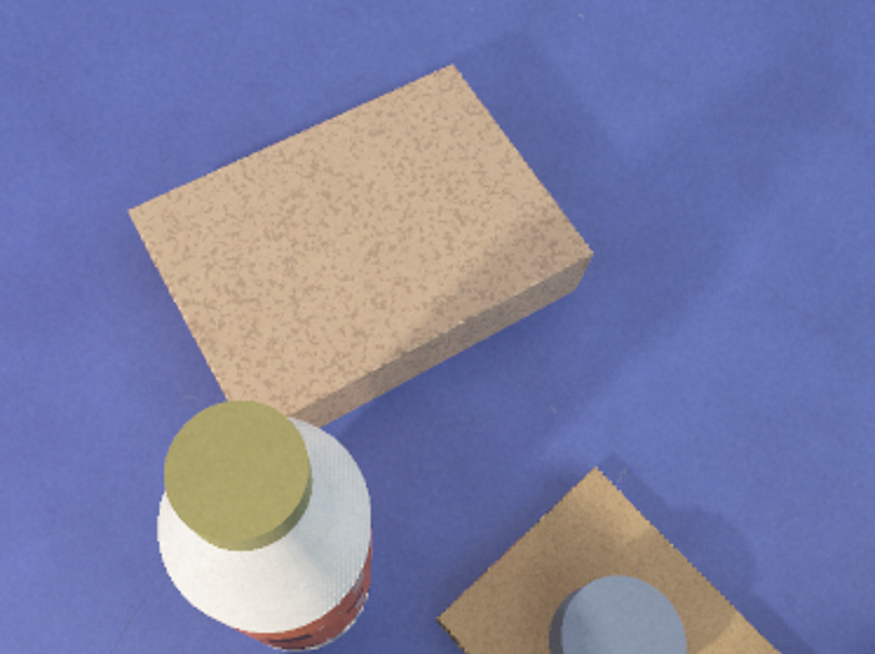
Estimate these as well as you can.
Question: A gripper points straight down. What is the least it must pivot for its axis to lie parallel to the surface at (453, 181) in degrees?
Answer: 90°

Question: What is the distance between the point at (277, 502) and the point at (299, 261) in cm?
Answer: 19 cm

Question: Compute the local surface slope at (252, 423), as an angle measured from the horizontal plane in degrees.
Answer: 0°

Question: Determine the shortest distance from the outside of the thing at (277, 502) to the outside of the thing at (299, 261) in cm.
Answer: 2 cm

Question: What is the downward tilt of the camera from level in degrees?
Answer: 66°

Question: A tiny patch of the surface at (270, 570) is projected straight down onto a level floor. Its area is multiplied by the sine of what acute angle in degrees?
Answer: 23°

